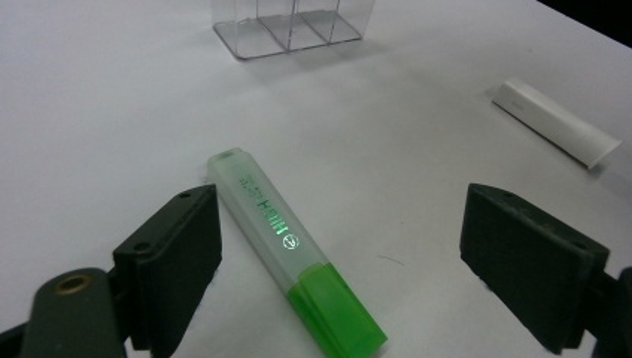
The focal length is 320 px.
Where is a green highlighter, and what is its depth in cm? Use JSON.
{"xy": [288, 243], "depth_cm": 14.8}
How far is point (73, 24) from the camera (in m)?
0.242
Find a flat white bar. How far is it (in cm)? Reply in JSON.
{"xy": [556, 123], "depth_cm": 24.1}
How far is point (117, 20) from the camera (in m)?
0.255
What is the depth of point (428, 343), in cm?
14.3
